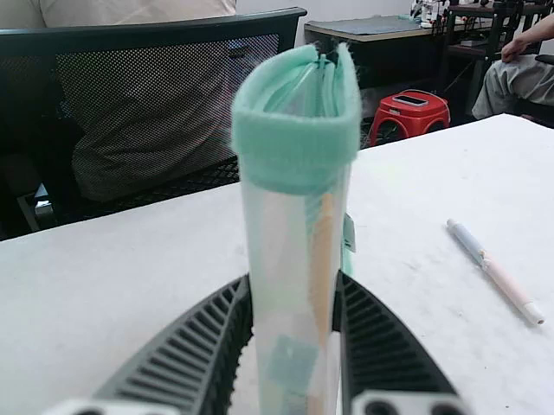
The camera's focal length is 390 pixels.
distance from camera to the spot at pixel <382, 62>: 265.3 cm
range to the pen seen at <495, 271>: 34.7 cm
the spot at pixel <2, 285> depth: 40.2 cm
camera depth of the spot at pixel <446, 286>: 34.8 cm
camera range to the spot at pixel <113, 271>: 40.6 cm
